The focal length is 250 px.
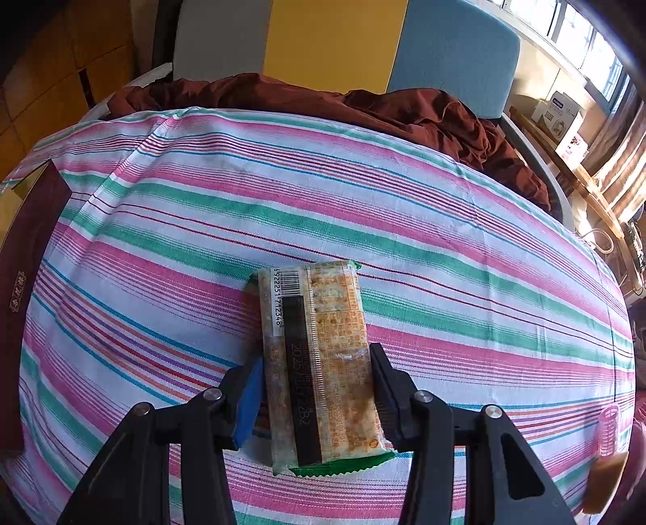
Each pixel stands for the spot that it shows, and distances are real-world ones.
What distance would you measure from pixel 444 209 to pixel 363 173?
0.076m

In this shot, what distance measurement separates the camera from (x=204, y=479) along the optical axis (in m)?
0.041

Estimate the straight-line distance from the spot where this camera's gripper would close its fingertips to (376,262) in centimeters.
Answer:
6.6

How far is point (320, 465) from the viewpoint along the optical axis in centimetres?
8.7

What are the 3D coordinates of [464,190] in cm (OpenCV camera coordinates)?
(14.7, -9.2, 20.6)

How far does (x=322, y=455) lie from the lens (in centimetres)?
8.6

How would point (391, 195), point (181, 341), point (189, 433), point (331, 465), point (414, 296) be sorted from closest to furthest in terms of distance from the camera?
point (189, 433)
point (331, 465)
point (181, 341)
point (414, 296)
point (391, 195)

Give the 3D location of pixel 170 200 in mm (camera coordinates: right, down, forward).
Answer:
(-112, -62, 157)

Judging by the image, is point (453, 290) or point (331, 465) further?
point (453, 290)

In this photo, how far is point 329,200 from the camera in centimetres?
17.3

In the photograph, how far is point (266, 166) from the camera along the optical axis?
0.597 feet

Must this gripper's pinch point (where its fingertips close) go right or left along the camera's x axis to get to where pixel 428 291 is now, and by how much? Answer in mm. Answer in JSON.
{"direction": "right", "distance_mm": 70}

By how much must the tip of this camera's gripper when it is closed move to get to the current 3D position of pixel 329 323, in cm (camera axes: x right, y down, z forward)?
(0.4, -1.8, -1.7)

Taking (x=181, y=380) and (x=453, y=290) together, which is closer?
(x=181, y=380)

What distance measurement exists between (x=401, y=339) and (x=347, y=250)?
0.064 m

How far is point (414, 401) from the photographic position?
73 mm

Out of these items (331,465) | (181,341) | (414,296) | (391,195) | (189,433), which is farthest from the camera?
(391,195)

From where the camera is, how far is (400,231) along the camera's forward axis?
16.9 centimetres

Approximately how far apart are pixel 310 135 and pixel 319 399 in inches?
8.88

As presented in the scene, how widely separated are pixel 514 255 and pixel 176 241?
279 mm

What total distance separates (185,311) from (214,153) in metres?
0.145

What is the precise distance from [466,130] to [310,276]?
43.7 cm

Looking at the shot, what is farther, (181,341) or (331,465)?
(181,341)

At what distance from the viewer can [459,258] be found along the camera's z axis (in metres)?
0.165

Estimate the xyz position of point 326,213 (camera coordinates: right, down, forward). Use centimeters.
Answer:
(0.6, -4.7, 16.7)

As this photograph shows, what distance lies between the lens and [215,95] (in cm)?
23.3

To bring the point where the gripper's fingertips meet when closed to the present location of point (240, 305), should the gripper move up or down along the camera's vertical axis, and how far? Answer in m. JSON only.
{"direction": "up", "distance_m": 0.024}
